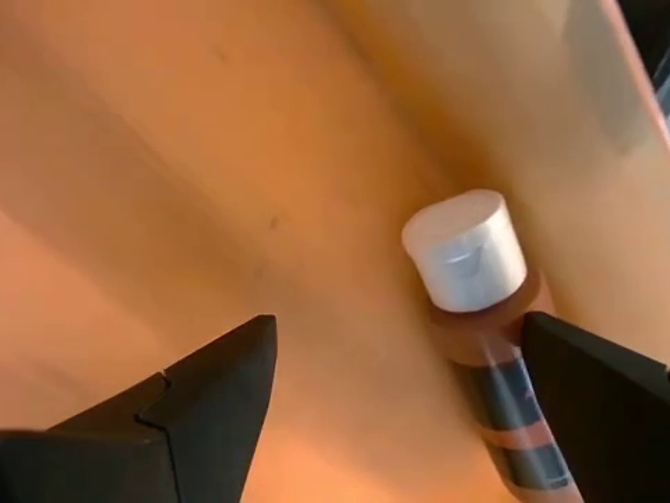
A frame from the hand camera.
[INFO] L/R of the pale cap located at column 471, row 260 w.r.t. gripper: right
